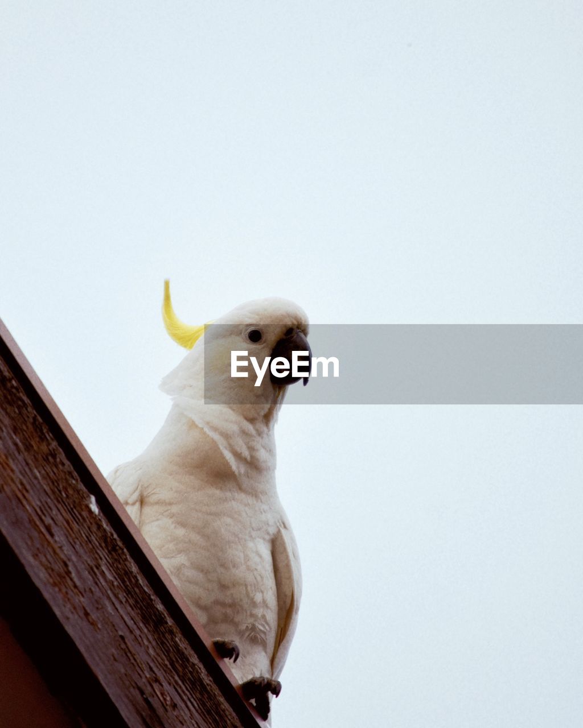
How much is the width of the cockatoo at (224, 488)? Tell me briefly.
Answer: For the cockatoo at (224, 488), the width is 12.2 cm.
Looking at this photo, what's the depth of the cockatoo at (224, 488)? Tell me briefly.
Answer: The z-distance from the camera to the cockatoo at (224, 488) is 93.7 cm.
